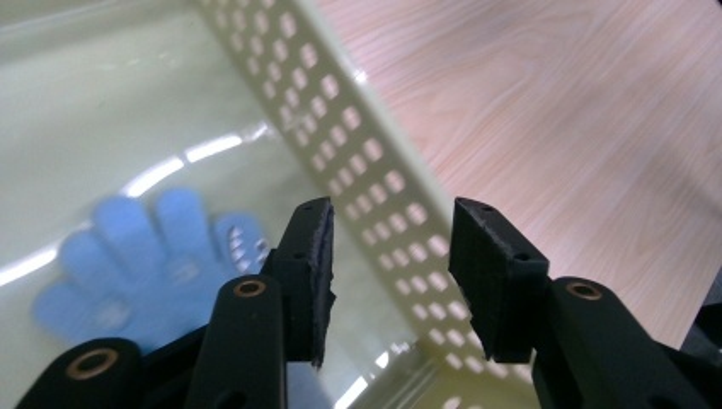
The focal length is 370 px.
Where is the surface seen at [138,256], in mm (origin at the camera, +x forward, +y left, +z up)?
(171, 103, -24)

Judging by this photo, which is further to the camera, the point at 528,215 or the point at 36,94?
the point at 528,215

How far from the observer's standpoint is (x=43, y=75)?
175 mm

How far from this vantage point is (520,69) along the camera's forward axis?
0.941 ft

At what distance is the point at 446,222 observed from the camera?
0.136m

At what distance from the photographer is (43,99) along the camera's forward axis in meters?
0.173

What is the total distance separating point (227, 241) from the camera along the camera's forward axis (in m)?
0.185

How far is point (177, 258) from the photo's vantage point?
176 mm

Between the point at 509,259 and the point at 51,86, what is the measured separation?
8.49 inches

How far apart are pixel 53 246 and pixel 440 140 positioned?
21.4 centimetres

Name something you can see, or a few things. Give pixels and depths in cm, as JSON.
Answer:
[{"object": "basket", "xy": [358, 154], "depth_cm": 16.3}]

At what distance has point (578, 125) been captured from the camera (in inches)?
11.55

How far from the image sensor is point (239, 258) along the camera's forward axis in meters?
0.185

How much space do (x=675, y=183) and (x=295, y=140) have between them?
328mm

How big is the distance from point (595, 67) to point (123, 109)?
0.357 meters

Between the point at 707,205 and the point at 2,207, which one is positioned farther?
the point at 707,205

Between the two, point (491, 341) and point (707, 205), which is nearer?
point (491, 341)

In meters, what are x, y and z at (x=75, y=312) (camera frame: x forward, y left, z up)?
(0.158, 0.123, -0.046)
